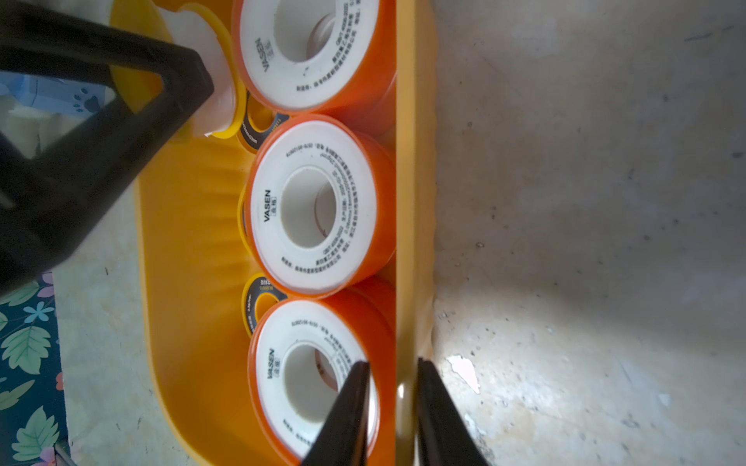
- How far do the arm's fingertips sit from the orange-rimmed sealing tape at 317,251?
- ~5.1 cm
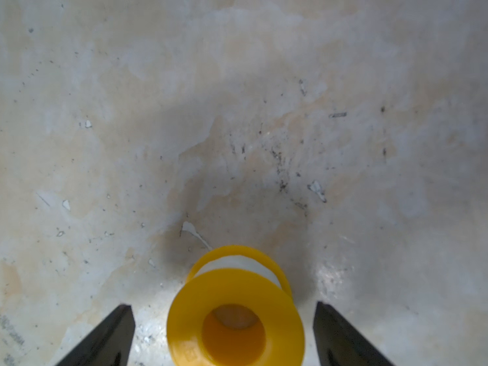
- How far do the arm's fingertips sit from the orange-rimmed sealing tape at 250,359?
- ~2.3 cm
